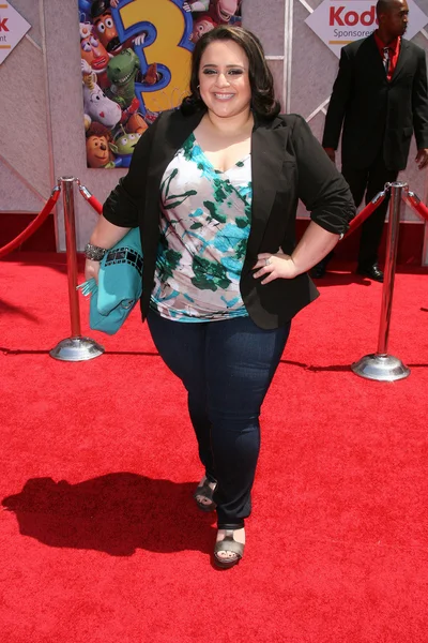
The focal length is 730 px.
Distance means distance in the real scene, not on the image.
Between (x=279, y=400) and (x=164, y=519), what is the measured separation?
48.2 inches

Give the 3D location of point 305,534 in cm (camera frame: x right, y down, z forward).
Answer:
(34, 79, 271)

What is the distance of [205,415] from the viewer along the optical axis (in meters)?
2.63

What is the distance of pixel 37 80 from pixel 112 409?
4.05 metres

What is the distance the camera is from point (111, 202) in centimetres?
242

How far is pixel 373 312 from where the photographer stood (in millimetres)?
5305

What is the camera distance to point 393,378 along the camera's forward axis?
413 cm

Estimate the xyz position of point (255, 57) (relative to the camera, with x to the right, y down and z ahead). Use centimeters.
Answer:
(12, -78, 217)

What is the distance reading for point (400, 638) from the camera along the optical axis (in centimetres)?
220

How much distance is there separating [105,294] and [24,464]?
115cm

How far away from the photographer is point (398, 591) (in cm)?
240

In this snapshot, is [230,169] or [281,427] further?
[281,427]

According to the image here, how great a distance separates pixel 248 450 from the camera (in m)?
2.42

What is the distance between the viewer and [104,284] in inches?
96.9

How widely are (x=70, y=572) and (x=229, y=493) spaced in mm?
607

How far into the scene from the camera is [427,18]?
6156mm

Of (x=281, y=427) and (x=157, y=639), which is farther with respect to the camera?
(x=281, y=427)

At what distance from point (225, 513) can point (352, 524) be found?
54cm

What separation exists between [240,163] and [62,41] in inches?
195

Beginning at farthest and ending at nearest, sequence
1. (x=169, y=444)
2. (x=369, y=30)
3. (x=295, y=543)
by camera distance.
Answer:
(x=369, y=30) > (x=169, y=444) > (x=295, y=543)

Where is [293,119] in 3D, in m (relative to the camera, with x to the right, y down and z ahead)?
(0.25, -0.62, 2.24)

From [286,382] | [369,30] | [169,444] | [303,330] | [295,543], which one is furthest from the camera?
[369,30]
